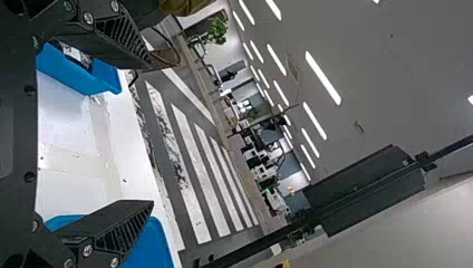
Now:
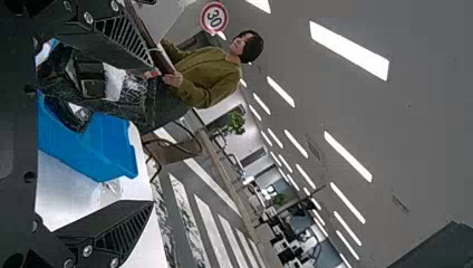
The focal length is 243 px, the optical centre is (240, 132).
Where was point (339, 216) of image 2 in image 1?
[306, 132]
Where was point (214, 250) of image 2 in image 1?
[189, 154]
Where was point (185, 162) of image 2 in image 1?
[163, 71]
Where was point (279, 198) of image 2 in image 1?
[253, 111]
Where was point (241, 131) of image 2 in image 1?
[222, 40]
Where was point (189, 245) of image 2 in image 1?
[166, 148]
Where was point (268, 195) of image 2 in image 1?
[243, 108]
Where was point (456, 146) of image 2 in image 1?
[419, 81]
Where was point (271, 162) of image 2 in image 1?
[250, 76]
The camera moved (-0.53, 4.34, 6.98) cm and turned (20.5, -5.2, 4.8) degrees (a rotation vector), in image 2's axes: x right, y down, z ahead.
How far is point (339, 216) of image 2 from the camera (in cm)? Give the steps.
Match in image 1: (306, 132)
Lens distortion: small
Without the rotation = (306, 132) rotated by (-20.5, 5.2, -4.8) degrees = (339, 217)
Parallax in y = 217 - 216 = 1 px, too small to triangulate
Depth ≈ 731.9 cm
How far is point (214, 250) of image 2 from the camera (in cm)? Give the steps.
Match in image 1: (189, 154)
Lens distortion: small
Without the rotation = (189, 154) rotated by (-20.5, 5.2, -4.8) degrees = (214, 252)
Parallax in y = 252 - 250 = 2 px, too small to triangulate
Depth ≈ 328.9 cm
